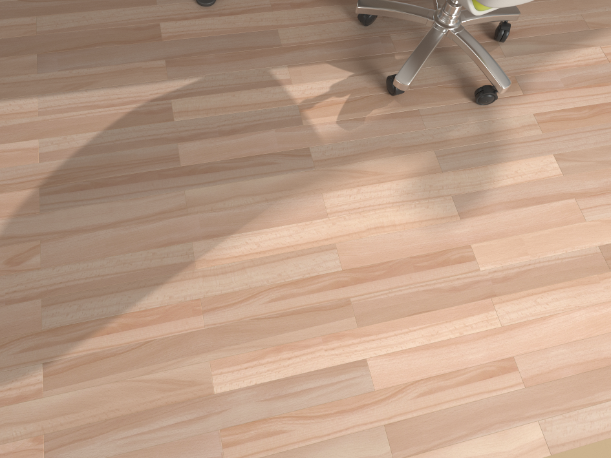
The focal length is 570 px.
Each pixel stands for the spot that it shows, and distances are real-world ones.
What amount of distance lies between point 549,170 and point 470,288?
21.2 inches

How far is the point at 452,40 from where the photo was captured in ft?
6.34

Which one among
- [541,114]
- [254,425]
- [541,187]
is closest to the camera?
[254,425]

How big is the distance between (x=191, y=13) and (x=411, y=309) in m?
1.29

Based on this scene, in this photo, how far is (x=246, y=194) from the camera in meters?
1.76

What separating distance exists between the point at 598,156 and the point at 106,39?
176 centimetres

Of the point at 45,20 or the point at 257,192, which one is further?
the point at 45,20

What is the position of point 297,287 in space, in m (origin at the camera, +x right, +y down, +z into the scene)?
(-0.02, 0.17, 1.67)

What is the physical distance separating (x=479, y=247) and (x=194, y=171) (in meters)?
0.92

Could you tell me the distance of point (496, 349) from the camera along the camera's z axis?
5.43 ft

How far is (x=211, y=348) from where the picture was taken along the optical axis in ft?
5.18

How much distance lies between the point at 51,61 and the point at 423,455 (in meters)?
1.66

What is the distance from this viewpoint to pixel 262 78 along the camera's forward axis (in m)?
1.94

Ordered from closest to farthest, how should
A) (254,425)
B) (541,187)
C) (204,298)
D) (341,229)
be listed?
(254,425) < (204,298) < (341,229) < (541,187)

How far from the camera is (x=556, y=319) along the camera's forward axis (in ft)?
5.61

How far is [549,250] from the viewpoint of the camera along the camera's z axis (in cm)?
179

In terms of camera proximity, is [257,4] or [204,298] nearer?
[204,298]

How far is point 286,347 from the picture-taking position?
1.60 metres

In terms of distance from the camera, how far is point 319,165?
5.99 feet

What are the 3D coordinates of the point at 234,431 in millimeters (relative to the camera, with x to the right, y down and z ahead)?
(-179, 507, 1510)

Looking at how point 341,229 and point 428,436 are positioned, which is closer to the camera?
point 428,436

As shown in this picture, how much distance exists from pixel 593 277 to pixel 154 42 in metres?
1.64

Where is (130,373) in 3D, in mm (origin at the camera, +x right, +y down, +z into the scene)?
(-454, 372, 1536)
